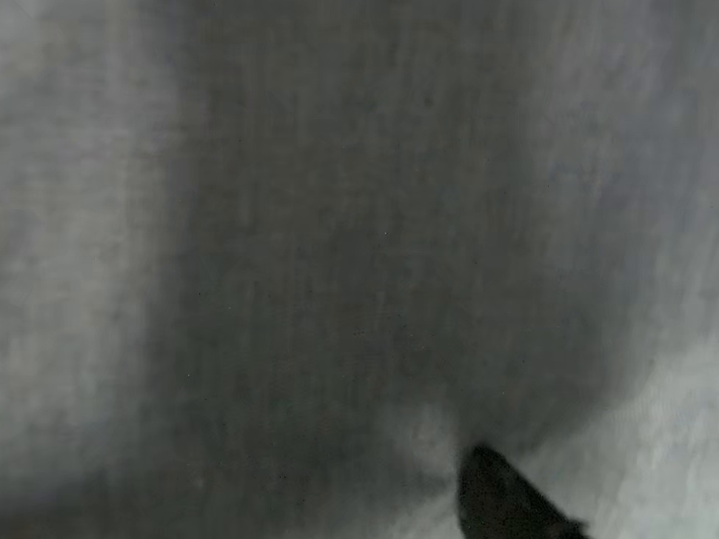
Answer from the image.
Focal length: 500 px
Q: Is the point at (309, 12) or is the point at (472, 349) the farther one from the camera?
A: The point at (472, 349)
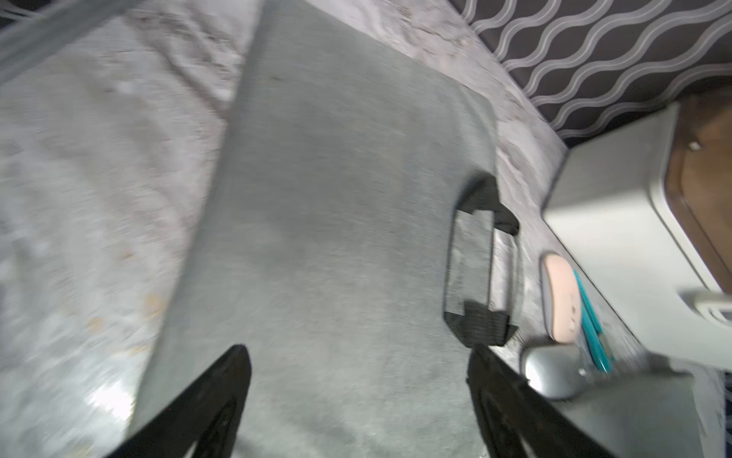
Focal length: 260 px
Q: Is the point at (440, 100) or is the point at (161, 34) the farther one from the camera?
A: The point at (440, 100)
